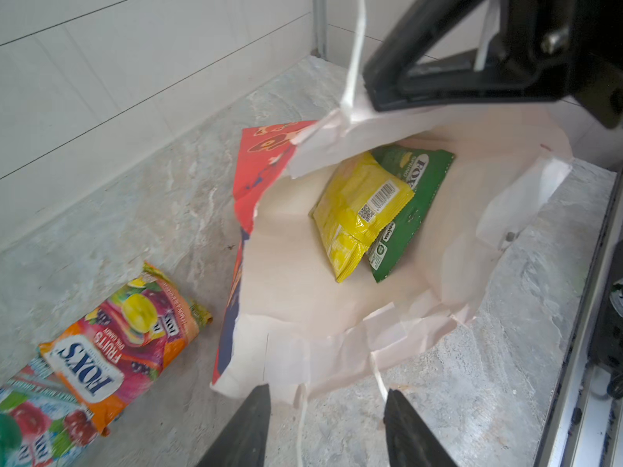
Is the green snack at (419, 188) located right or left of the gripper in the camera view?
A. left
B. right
B
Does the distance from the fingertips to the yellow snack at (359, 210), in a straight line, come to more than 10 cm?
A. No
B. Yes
B
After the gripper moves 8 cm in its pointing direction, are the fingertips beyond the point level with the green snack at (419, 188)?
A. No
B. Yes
A
